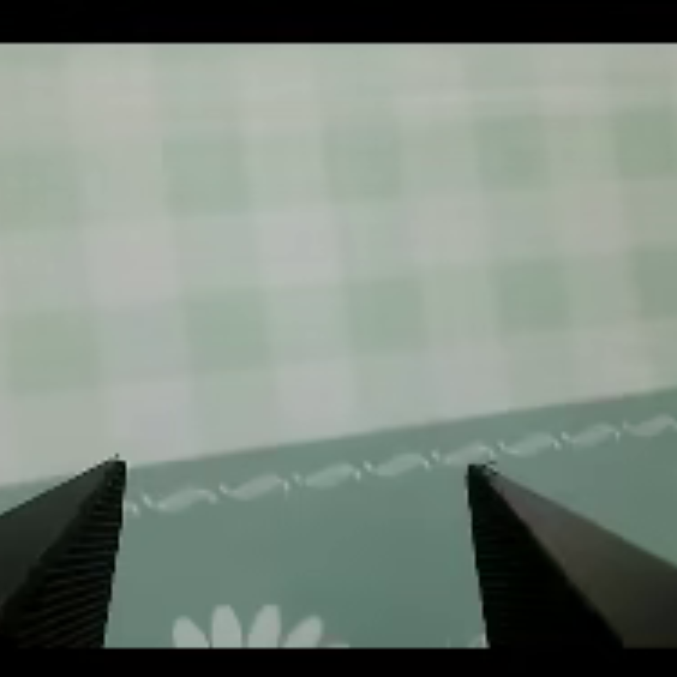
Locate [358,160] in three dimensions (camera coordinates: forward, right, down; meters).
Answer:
(0.423, 0.010, -0.087)

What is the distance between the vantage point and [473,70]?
441mm

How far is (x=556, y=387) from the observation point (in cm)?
43.9

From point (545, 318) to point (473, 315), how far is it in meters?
0.04

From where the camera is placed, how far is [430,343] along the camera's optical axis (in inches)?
16.71

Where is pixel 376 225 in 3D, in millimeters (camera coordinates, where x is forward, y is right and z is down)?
(422, 18, -55)

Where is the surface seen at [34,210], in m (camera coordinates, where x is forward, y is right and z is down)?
(0.383, -0.136, -0.057)

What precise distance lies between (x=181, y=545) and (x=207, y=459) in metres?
0.04

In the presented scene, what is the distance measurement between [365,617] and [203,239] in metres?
0.19

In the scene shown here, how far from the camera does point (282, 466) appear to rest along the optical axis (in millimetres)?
401

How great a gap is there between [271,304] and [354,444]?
0.254 feet

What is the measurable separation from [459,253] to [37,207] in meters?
0.20

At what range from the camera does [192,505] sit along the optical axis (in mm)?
389

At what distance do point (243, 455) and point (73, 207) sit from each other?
13.6 cm

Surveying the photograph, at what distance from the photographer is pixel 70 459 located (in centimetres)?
37.7

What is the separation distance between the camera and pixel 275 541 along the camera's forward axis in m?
0.40

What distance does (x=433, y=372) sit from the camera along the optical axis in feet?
1.39

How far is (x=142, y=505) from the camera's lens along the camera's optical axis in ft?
1.26
